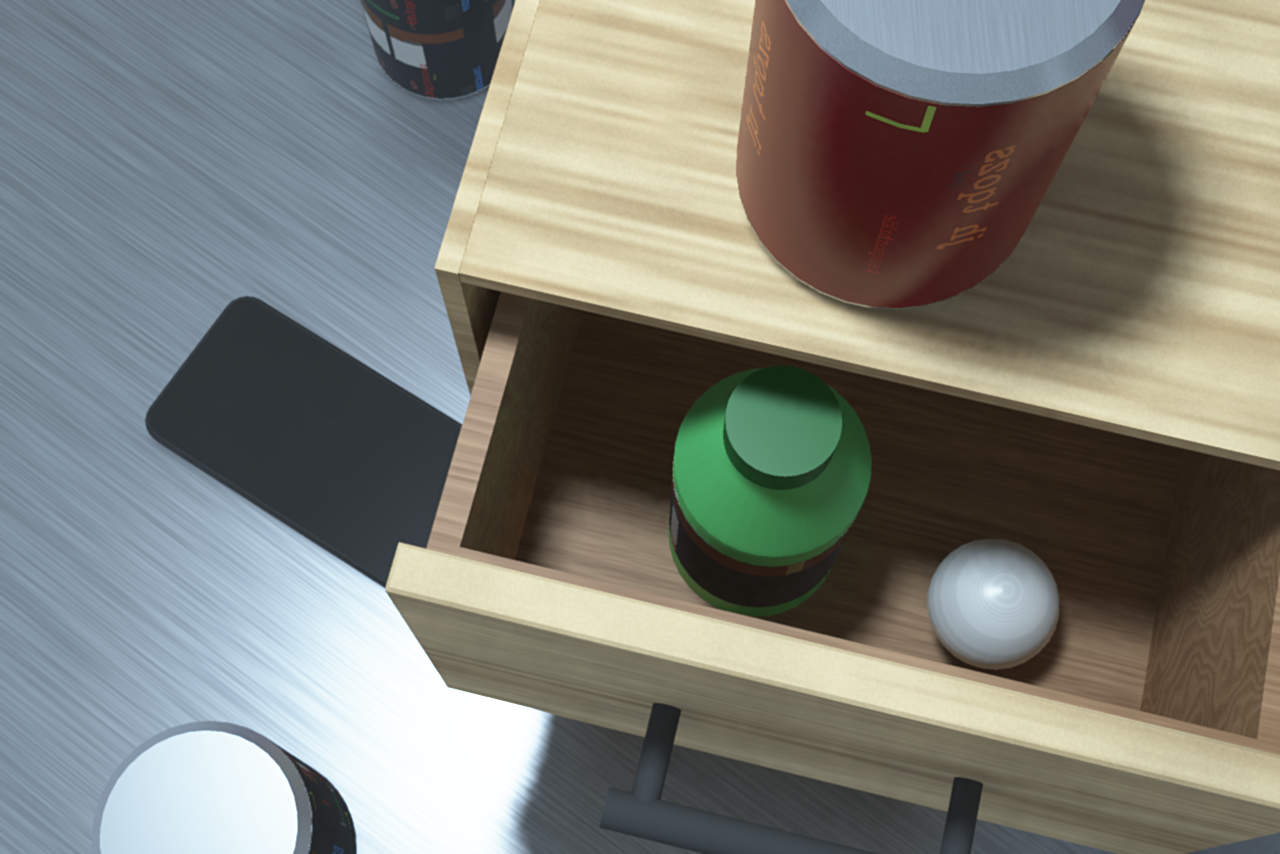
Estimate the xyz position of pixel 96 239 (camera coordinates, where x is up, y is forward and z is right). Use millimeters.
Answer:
(83, 764, -241)

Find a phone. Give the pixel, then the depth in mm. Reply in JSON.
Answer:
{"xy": [308, 435], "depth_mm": 728}

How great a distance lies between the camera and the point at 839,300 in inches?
16.47

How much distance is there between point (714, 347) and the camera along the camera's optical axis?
57.6 centimetres

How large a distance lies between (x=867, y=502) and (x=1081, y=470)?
0.071m

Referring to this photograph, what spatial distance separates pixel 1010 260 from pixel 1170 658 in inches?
6.37

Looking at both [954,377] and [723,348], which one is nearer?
[954,377]

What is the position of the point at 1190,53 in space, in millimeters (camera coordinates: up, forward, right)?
(95, 439, 140)

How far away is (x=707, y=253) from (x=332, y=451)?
0.341 meters

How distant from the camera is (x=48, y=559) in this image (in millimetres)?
720

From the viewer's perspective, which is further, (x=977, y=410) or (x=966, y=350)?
(x=977, y=410)

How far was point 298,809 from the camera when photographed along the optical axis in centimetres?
58.2

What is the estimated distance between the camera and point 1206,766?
0.393m

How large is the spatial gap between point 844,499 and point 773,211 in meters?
0.101

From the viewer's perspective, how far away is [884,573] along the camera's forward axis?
0.553 meters

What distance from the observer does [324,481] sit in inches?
28.42

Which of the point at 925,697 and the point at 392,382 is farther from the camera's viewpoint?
the point at 392,382

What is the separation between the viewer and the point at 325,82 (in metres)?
0.788

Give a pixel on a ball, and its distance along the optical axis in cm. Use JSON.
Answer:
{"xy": [993, 603], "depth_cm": 51.0}
